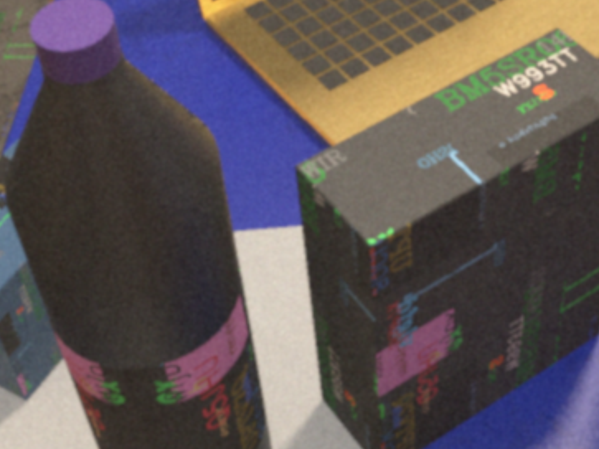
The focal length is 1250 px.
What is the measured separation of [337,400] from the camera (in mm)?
677

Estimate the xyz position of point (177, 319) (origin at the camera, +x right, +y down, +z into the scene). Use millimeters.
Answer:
(-51, 39, 522)

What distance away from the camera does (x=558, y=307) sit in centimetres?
66.3

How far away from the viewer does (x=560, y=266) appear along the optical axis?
0.634 meters

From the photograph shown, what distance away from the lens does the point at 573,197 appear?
1.956 feet

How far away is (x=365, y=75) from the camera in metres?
0.857

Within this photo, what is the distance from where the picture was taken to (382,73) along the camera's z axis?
2.812 ft

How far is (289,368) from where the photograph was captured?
28.32 inches

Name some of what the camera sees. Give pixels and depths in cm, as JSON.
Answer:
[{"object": "bottle", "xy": [139, 278], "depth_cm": 49.4}, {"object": "box", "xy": [466, 241], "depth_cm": 56.5}]

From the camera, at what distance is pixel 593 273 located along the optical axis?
2.168ft
